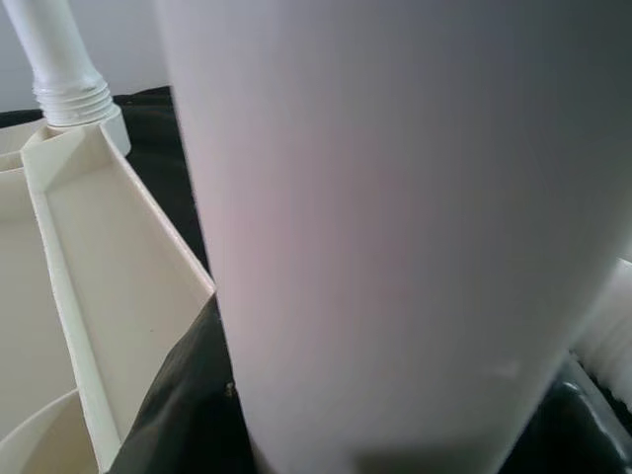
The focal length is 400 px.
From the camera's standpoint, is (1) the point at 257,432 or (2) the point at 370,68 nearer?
(2) the point at 370,68

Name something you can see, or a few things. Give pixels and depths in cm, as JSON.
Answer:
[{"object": "held leg", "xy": [394, 226], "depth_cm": 4.5}]

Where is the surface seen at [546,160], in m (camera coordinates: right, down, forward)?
(0.024, -0.008, 0.042)

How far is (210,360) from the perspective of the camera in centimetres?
6.3

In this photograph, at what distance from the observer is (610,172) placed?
4.3 cm

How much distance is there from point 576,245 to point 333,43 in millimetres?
37

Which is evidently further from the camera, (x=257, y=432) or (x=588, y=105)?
(x=257, y=432)

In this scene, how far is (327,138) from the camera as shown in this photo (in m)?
0.043

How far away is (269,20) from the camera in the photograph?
0.041m

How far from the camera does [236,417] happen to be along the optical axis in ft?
0.201

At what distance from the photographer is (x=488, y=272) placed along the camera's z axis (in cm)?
4.7

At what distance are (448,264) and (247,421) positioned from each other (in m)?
0.040

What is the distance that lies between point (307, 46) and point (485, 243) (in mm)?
29

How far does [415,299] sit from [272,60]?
32 mm

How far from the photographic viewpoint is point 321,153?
0.145ft

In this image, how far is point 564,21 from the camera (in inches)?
1.44

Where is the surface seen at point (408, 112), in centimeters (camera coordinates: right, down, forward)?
(0.9, -1.2, 4.0)
